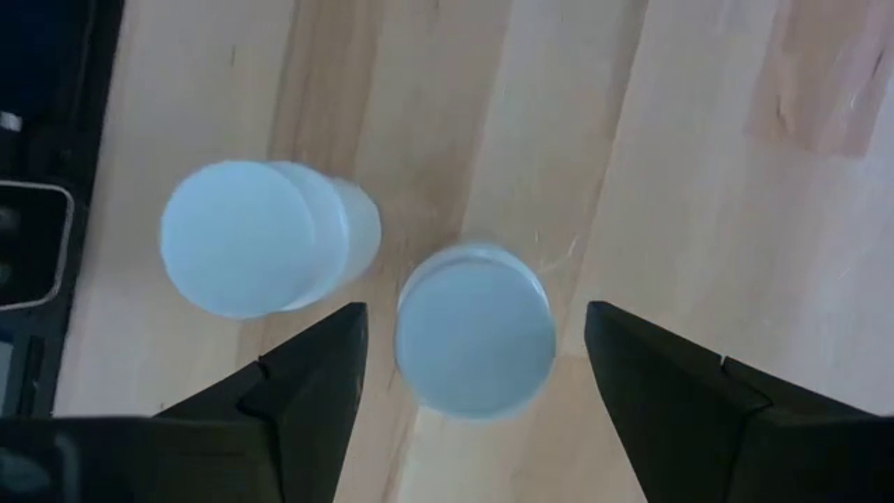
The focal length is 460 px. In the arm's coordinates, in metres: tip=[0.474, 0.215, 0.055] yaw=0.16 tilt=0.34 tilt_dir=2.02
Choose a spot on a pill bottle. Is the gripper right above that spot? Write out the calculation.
Pill bottle: pixel (475, 331)
Spot straight below the gripper: (489, 324)
Error right in the picture ≈ -0.003 m
Error up in the picture ≈ 0.000 m
Picture right, in the arm's axes = (cos(yaw), sin(yaw)) = (cos(0.16), sin(0.16)) = (0.987, 0.159)
Picture up, in the arm's axes = (-sin(yaw), cos(yaw)) = (-0.159, 0.987)
Move = error right × picture right + error up × picture up = -0.003 × (0.987, 0.159) + 0.000 × (-0.159, 0.987) = (-0.003, 0.000) m
New position = tip + move = (0.474, 0.215) + (-0.003, 0.000) = (0.471, 0.215) m
Length of the move = √((-0.003)² + 0.000²) = 0.003 m
Lined up (within 0.02 m)? 0.003 < 0.02, so yes
